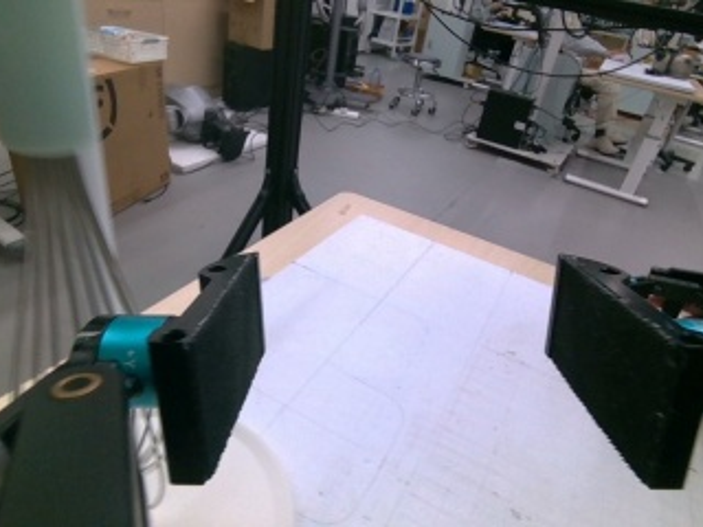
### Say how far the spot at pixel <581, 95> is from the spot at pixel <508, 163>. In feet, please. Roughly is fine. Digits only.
4

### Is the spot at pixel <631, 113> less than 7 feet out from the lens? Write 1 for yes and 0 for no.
0

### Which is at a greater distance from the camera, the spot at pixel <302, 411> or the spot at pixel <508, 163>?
spot at pixel <508, 163>

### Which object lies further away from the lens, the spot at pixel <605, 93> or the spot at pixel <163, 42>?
spot at pixel <605, 93>

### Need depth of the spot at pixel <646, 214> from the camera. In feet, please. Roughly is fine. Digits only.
9

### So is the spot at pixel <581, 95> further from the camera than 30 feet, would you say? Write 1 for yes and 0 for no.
0

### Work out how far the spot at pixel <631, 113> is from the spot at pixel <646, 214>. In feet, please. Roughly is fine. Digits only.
9

